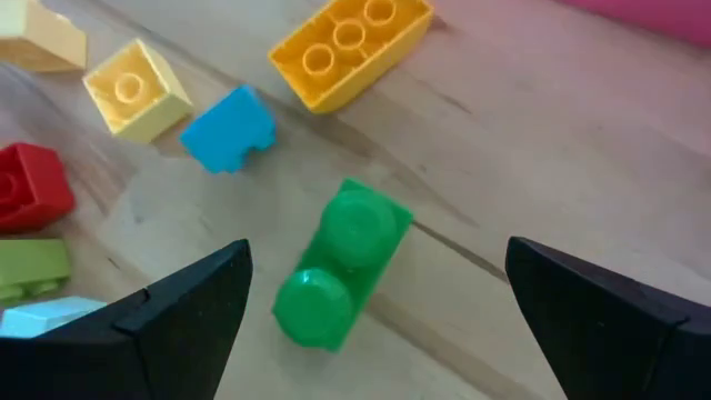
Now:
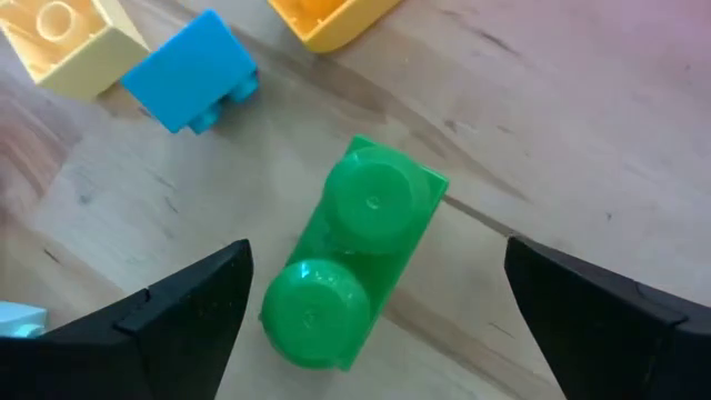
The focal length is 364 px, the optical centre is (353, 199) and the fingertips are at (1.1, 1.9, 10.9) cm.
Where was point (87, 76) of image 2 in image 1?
[147, 127]
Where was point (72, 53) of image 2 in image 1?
[140, 113]
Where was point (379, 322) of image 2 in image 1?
[361, 317]
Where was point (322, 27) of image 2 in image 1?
[323, 98]
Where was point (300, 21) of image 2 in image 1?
[308, 94]
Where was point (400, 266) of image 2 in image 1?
[375, 276]
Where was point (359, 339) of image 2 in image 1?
[344, 328]
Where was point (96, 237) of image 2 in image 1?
[147, 249]
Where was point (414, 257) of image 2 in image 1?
[389, 269]
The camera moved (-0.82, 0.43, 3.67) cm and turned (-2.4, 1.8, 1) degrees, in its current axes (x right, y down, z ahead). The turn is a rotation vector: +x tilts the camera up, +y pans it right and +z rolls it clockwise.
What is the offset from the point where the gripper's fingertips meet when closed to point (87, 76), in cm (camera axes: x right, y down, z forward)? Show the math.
In image 1: (147, 127)
Lens distortion: small
Corrected for the turn = (147, 127) rotated by (2.4, -1.8, -1) degrees = (128, 113)
Shift in x = 128 - 87 = 41 px
Pixels from centre = 128 - 353 = -225 px
Depth = (focal length · move right - pixels from centre · move ahead) / shift = (364 · (-0.82) - (-225) · 3.67) / 41 = (-298.48 - (-825.75)) / 41 = 527.27 / 41 = 12.9 cm
Right of the camera ≈ -9.6 cm
Down from the camera ≈ -4.5 cm
From the fingertips = (right, down, depth) - fingertips = (-9.6, -4.5, 12.9) - (1.1, 1.9, 10.9) = (-10.7, -6.4, 2.0) cm
If I closed now, would that point be between the fingertips? no
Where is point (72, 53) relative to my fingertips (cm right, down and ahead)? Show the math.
In image 1: (140, 113)
Lens distortion: small
Corrected for the turn = (140, 113) rotated by (2.4, -1.8, -1) degrees = (120, 99)
Shift in x = 120 - 72 = 48 px
Pixels from centre = 120 - 353 = -233 px
Depth = (focal length · move right - pixels from centre · move ahead) / shift = (364 · (-0.82) - (-233) · 3.67) / 48 = (-298.48 - (-855.11)) / 48 = 556.63 / 48 = 11.6 cm
Right of the camera ≈ -9.1 cm
Down from the camera ≈ -4.7 cm
From the fingertips = (right, down, depth) - fingertips = (-9.1, -4.7, 11.6) - (1.1, 1.9, 10.9) = (-10.2, -6.6, 0.7) cm
If I closed now, would that point be between the fingertips? no
